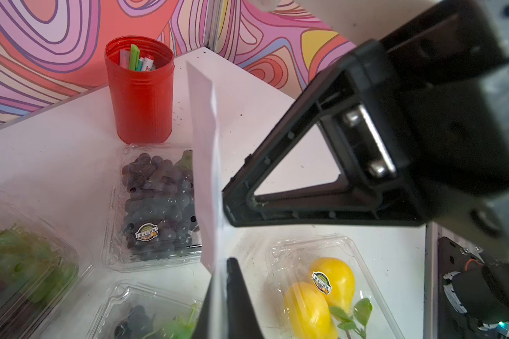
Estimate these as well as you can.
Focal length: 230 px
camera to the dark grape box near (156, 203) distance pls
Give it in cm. 29.6 centimetres
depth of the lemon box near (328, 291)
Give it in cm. 27.2 centimetres
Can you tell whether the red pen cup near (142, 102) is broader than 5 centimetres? yes
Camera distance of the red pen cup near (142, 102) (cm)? 37.3 centimetres
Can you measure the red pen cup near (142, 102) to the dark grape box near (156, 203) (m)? 0.164 metres
